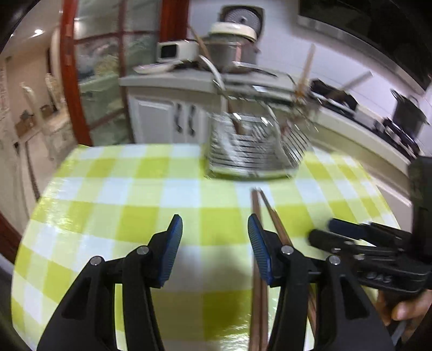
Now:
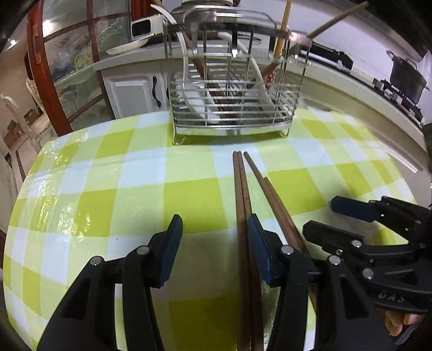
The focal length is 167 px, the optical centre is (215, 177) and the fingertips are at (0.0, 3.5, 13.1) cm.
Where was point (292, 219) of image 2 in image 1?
[292, 242]
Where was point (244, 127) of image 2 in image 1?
[261, 170]
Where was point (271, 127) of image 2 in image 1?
[281, 170]
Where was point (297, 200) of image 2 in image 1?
[296, 229]
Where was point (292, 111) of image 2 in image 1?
[299, 160]
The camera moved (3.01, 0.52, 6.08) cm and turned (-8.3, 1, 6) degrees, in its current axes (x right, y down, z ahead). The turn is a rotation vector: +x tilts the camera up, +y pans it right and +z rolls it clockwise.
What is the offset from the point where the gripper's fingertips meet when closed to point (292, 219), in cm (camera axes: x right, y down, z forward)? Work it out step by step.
Match in image 1: (292, 242)
Lens distortion: too large to triangulate
Depth by eye ~ 14.4 cm
Right of the camera ~ 7.4 cm
Down from the camera ~ 4.0 cm
From the fingertips = (right, down, depth) - fingertips = (7.4, 4.0, 14.4) - (0.0, 3.5, 13.1) = (7.4, 0.5, 1.3) cm
Between the fingers? no
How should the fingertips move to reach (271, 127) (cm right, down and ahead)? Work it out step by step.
Match in image 1: (281, 170)
Lens distortion: too large to triangulate
Depth by eye ~ 19.1 cm
Right of the camera ~ 6.9 cm
Down from the camera ~ -6.2 cm
From the fingertips = (right, down, depth) - fingertips = (6.9, -6.2, 19.1) - (0.0, 3.5, 13.1) = (6.9, -9.7, 6.0) cm
Between the fingers? no
